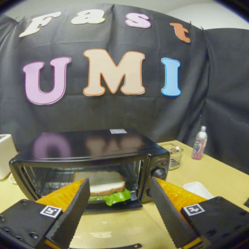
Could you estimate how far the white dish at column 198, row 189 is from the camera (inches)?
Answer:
Roughly 11.1 in.
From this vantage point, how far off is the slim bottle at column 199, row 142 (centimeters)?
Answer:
Roughly 52.4 cm.
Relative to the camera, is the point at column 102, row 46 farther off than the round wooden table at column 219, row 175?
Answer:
Yes.
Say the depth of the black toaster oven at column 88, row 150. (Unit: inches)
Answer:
Roughly 9.2 in.
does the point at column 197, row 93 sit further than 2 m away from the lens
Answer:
No.
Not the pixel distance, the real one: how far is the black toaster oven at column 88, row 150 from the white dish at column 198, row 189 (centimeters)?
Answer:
Roughly 34.1 cm.
